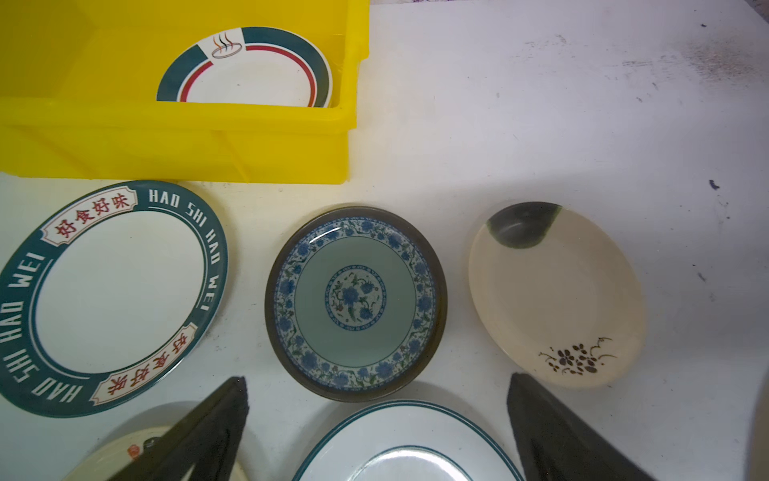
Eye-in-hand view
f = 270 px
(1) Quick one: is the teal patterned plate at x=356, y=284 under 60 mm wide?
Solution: No.
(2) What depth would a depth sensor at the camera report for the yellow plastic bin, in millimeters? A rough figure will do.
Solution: 192 mm.
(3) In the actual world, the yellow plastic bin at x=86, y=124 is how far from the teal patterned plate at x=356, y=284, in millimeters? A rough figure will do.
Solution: 226 mm.
